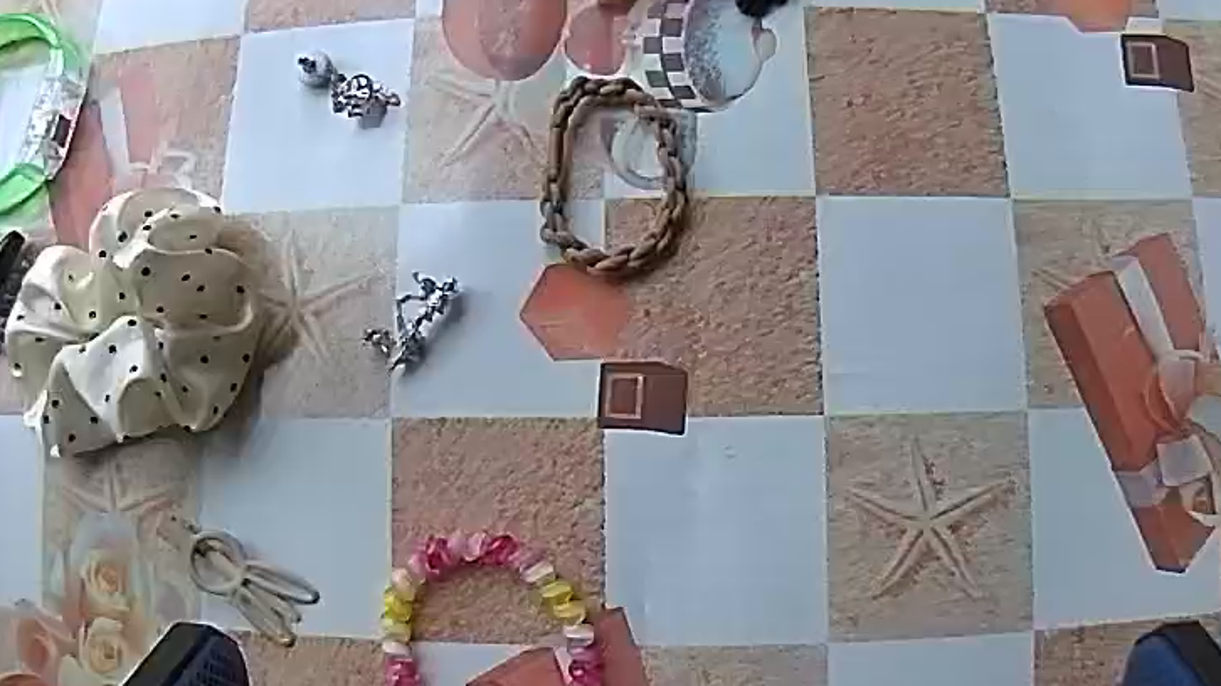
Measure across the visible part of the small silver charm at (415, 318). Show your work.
Real size ≈ 3.2 cm
Opposite edges: (383, 358), (449, 277)
Size in the image = √((449 − 383)² + (358 − 277)²) = 104 px
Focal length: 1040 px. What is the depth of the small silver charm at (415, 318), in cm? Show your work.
Distance = focal length × real size / size in the image = 1040 × 3.2 / 104 = 32.0 cm
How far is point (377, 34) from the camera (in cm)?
32.5
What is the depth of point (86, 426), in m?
0.29
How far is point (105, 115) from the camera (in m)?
0.32
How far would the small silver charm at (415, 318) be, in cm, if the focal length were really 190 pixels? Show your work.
Distance = focal length × real size / size in the image = 190 × 3.2 / 104 = 5.8 cm
